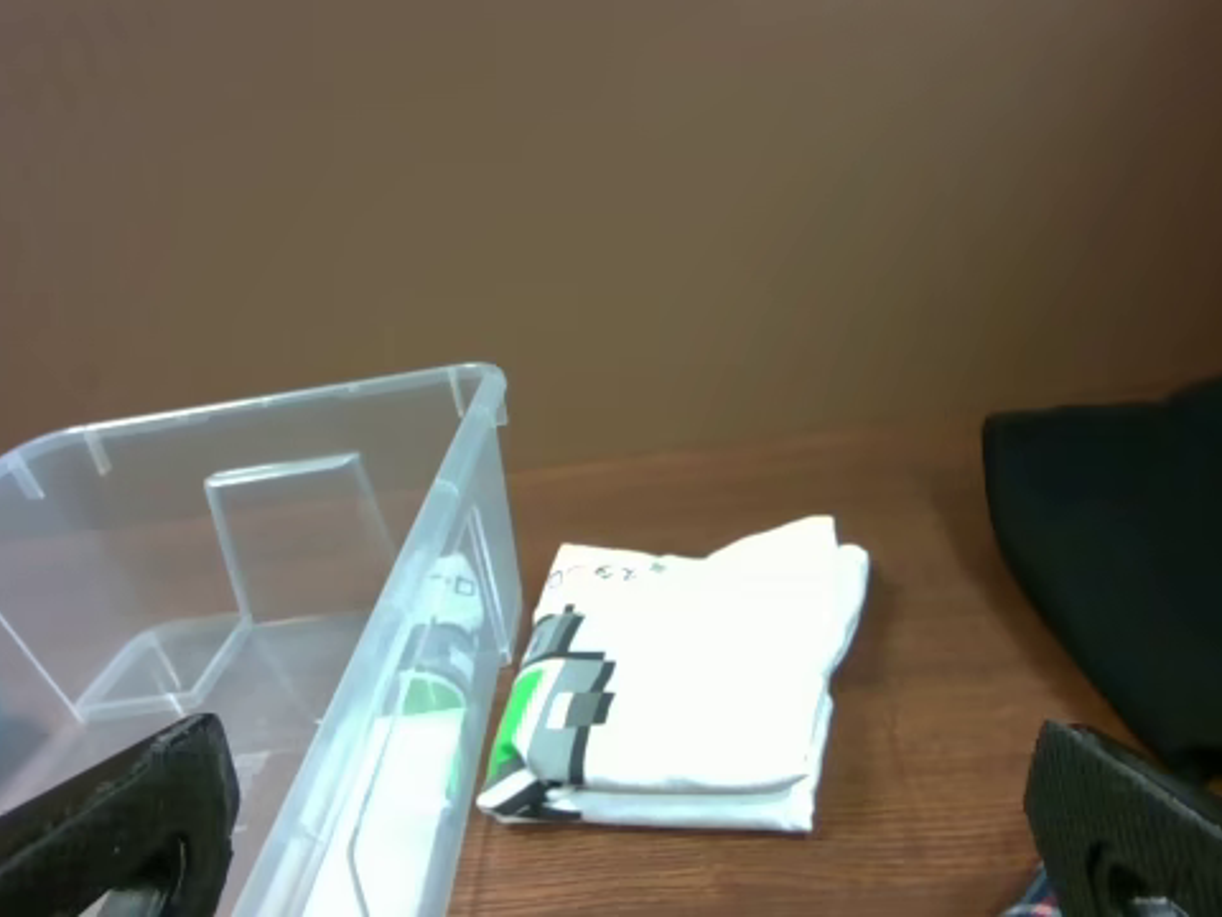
Give the depth of the container relative to the camera. Use m. Round it. Return JSON. -> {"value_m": 0.48}
the garment at pixel (668, 714) broader than 0.057 m
Return JSON. -> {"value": true}
how far is it the garment at pixel (668, 714) to the container at pixel (238, 559)
Use m. Round it. Return JSON. -> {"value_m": 0.30}
Distance of the garment at pixel (668, 714) from the lens in m? Round it. Return JSON. -> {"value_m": 0.33}
